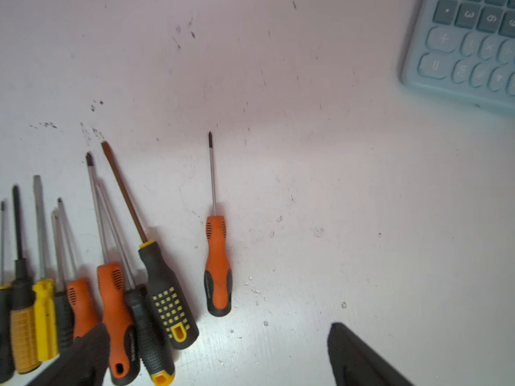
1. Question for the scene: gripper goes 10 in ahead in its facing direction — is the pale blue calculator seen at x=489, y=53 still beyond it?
No
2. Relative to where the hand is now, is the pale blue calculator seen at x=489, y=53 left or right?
The answer is right.
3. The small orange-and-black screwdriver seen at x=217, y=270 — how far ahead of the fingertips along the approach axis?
Still 9.2 cm.
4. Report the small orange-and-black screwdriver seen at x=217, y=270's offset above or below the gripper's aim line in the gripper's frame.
Go 4.9 cm down.
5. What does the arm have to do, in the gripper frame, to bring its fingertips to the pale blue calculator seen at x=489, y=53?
The gripper should go 21.8 cm right, 10.7 cm up and 16.1 cm forward.
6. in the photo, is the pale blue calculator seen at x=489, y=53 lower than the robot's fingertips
No.
